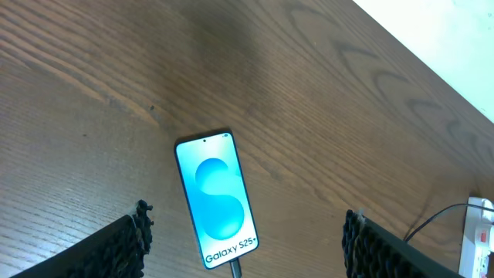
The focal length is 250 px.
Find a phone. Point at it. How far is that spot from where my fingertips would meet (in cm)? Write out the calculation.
Where the fingertips would meet: pixel (246, 228), depth ≈ 9.5 cm
Phone: pixel (206, 155), depth ≈ 30.3 cm
Ahead = object depth - fingertip depth = 30.3 - 9.5 = 20.8 cm
Right of the fingertips ≈ -5.1 cm
Down from the fingertips ≈ -1.4 cm
Straight-line distance = √(ahead² + right² + down²) = √(20.8² + (-5.1)² + (-1.4)²) = 21.5 cm
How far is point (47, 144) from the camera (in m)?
0.248
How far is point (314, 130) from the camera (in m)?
0.385
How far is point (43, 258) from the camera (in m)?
0.240
